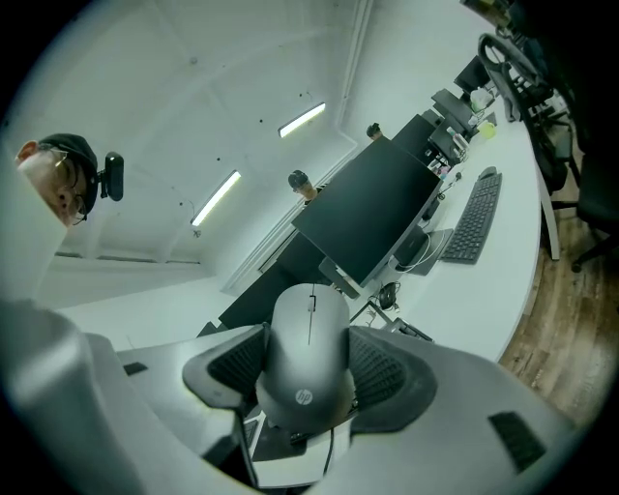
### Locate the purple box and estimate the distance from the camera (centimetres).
purple box not found

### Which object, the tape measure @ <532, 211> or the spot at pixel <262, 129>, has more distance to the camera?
can't see any tape measure

